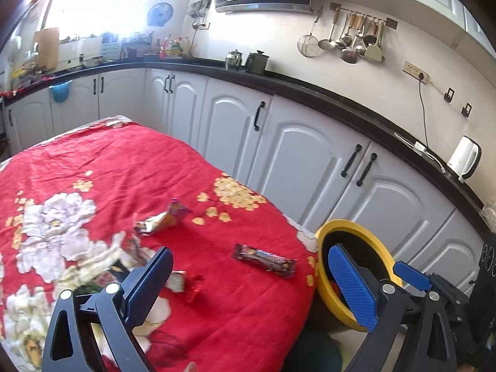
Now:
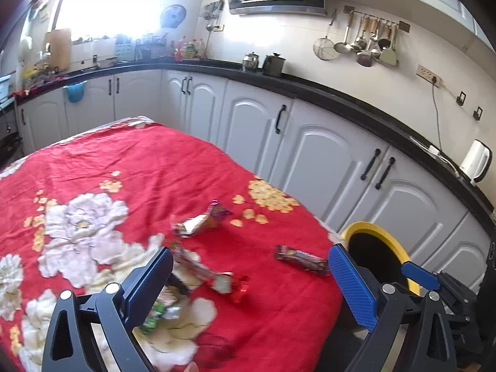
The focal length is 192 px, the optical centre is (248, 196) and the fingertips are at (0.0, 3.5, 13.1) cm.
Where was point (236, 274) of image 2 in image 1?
[189, 273]
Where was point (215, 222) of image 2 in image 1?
[175, 220]
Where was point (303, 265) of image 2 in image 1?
[265, 266]
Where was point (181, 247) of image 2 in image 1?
[137, 245]
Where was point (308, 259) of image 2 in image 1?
[270, 259]
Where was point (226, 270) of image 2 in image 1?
[181, 268]
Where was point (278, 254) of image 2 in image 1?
[237, 253]
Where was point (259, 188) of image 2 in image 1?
[225, 185]
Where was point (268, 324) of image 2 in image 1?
[223, 326]
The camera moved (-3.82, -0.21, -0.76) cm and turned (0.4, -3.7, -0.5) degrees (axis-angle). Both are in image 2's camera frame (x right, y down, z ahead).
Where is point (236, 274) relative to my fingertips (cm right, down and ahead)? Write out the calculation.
In image 1: (189, 273)
Lens distortion: too large to triangulate
Estimated depth ~ 19.7 cm
Right of the camera ~ -1.3 cm
Down from the camera ~ 8.5 cm
Offset = (right, down, depth) - fingertips = (-1.3, 8.5, 19.7) - (0.0, 3.5, 13.1) = (-1.3, 5.0, 6.6) cm
Between the fingers? no
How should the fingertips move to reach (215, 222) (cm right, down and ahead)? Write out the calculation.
In image 1: (175, 220)
Lens distortion: too large to triangulate
Estimated depth ~ 25.5 cm
Right of the camera = (x - centre x) * depth / focal length = (215 - 248) * 25.5 / 192 = -4.4 cm
Down from the camera = (y - centre y) * depth / focal length = (222 - 196) * 25.5 / 192 = 3.5 cm
Offset = (right, down, depth) - fingertips = (-4.4, 3.5, 25.5) - (0.0, 3.5, 13.1) = (-4.4, 0.0, 12.4) cm
Between the fingers? no
